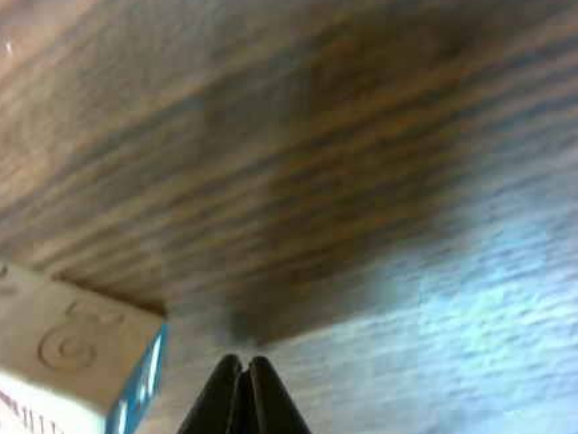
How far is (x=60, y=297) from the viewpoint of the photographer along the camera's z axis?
0.099 meters

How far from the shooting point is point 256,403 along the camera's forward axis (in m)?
0.070

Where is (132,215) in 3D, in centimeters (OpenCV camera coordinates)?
(-3.5, 0.0, 9.3)

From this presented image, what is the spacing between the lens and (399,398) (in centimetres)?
10.4

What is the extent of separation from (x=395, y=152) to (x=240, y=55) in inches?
1.28

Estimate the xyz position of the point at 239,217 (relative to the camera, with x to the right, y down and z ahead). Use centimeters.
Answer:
(-1.0, 0.0, 9.0)

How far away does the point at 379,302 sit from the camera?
0.307ft

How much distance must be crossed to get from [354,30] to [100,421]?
0.083 meters

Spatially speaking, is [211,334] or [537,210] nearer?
[537,210]

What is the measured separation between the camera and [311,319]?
0.322 ft

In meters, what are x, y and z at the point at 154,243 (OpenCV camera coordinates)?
(-0.031, 0.006, 0.096)

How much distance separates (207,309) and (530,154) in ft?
0.237

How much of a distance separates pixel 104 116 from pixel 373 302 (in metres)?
0.068

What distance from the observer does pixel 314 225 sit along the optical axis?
0.088 m

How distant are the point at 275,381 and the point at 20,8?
0.085 meters

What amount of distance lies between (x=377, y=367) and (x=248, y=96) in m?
0.067

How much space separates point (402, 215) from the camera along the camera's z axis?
3.33 inches

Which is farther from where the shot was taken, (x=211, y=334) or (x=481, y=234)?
(x=211, y=334)

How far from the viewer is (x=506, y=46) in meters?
0.070

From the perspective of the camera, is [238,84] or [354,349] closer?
[238,84]

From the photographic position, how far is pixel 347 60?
0.074 metres
